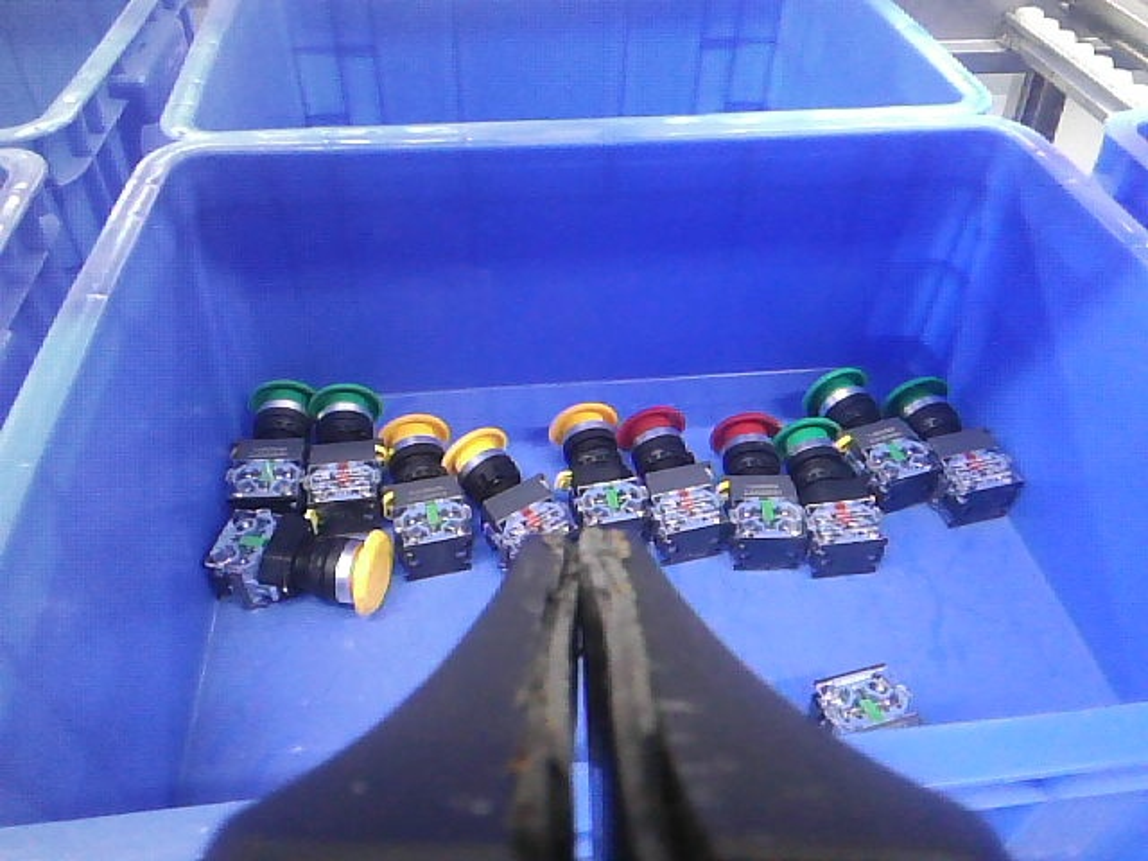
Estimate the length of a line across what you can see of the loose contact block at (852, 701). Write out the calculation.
True span: about 3.9 cm
Endpoints: (815, 707), (909, 692)
Span in pixels = sqrt((909 - 815)^2 + (707 - 692)^2) = 95 px
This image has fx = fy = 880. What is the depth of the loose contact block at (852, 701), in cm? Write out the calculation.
Distance from the camera = focal length * true span / span in pixels = 880 * 3.9 / 95 = 36.1 cm
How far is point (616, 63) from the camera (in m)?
0.72
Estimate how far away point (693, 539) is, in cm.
43.1
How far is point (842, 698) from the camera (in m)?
0.36
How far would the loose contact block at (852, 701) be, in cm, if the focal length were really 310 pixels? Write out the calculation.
Distance from the camera = focal length * true span / span in pixels = 310 * 3.9 / 95 = 12.7 cm
